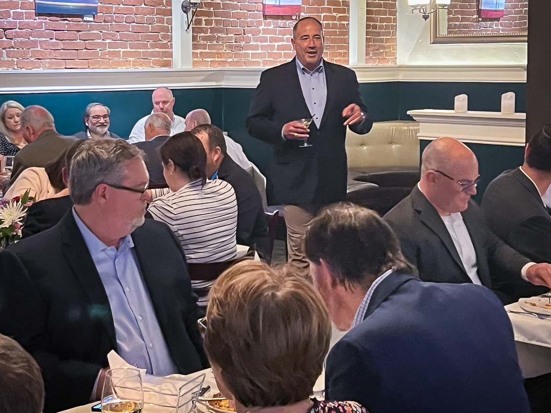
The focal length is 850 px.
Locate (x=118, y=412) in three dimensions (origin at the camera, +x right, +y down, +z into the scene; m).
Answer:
(-0.34, 0.44, 1.83)

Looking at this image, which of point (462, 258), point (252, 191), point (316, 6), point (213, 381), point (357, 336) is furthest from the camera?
point (316, 6)

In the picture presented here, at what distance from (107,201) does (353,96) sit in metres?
3.09

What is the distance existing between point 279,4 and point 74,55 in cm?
246

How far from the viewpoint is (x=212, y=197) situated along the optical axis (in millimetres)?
3790

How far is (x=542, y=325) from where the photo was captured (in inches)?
118

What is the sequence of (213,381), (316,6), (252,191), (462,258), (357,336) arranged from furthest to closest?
(316,6) → (252,191) → (462,258) → (213,381) → (357,336)

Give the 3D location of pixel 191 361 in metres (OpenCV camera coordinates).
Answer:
(-0.26, 0.49, 2.66)

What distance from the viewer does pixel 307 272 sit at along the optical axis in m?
2.34

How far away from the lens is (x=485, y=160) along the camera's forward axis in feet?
20.4

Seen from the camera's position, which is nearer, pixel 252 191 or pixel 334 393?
pixel 334 393

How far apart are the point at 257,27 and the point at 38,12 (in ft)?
8.20

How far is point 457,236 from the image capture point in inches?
136

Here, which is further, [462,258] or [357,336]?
[462,258]

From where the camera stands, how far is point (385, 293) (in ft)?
6.48

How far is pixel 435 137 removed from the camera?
6.55 meters

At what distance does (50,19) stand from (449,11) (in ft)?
14.6

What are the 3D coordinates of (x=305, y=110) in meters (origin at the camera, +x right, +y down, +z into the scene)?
(0.19, -0.61, 5.36)

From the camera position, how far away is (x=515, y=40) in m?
9.01

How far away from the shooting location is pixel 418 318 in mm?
1848

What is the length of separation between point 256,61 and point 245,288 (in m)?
7.70

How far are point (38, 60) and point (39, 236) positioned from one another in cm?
533

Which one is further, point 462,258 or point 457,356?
point 462,258
